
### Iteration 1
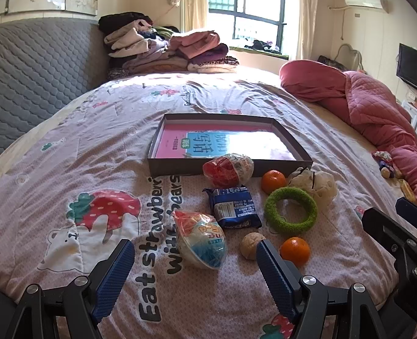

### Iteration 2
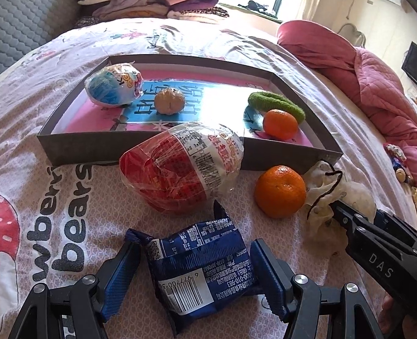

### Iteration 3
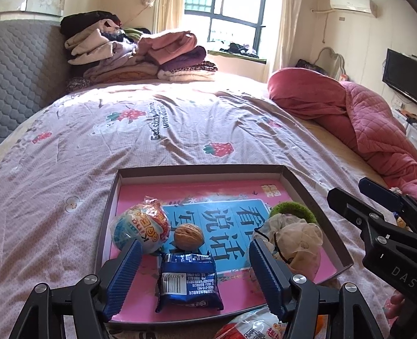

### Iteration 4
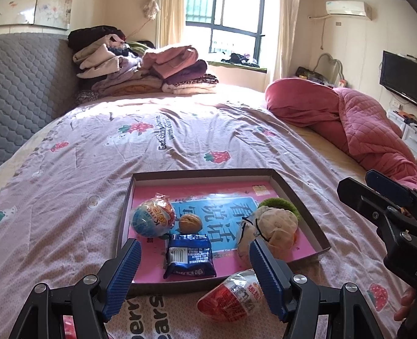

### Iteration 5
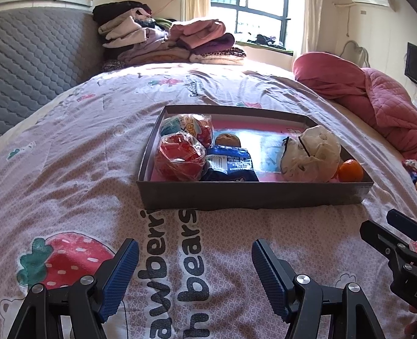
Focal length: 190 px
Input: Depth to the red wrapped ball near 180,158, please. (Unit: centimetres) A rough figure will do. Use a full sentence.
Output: From the lens, the red wrapped ball near 180,158 is about 16cm away.
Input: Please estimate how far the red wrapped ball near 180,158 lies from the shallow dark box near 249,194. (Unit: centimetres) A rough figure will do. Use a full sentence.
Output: The real-world distance between the red wrapped ball near 180,158 and the shallow dark box near 249,194 is approximately 7cm.
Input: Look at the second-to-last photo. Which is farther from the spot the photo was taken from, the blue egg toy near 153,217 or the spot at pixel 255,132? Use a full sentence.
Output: Looking at the blue egg toy near 153,217 and the spot at pixel 255,132, the one further back is the spot at pixel 255,132.
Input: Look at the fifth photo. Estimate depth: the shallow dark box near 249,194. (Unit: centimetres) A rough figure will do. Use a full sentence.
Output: Seen from the camera, the shallow dark box near 249,194 lies at a depth of 18cm.
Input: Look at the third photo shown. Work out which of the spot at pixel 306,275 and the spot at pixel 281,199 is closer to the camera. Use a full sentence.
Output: Between the spot at pixel 306,275 and the spot at pixel 281,199, the lens is nearest to the spot at pixel 306,275.
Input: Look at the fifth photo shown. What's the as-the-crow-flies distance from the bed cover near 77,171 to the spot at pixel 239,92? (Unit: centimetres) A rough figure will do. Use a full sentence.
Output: The direct distance between the bed cover near 77,171 and the spot at pixel 239,92 works out to 49cm.
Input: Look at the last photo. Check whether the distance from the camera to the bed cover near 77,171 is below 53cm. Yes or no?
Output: yes
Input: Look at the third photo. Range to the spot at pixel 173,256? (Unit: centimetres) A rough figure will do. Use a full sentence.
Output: The distance between the lens and the spot at pixel 173,256 is 17cm.
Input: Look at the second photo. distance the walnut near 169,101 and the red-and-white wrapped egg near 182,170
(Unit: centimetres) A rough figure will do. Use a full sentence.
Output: The direct distance between the walnut near 169,101 and the red-and-white wrapped egg near 182,170 works out to 11cm.
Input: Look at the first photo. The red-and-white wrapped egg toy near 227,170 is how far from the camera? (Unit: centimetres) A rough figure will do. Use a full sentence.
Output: The photo places the red-and-white wrapped egg toy near 227,170 at a depth of 26cm.
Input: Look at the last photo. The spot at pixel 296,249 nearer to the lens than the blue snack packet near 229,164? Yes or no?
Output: yes
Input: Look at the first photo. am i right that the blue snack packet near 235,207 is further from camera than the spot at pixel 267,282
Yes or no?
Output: yes
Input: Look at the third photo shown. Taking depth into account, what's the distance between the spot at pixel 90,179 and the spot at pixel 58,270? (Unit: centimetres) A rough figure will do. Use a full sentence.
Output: distance from the spot at pixel 90,179 to the spot at pixel 58,270 is roughly 17cm
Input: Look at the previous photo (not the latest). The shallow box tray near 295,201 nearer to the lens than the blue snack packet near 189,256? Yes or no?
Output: no
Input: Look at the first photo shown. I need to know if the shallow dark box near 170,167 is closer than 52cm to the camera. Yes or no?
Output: yes
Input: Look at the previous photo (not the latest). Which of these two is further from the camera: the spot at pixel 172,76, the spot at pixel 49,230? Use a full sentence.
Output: Of the spot at pixel 172,76 and the spot at pixel 49,230, the one sitting further away is the spot at pixel 172,76.
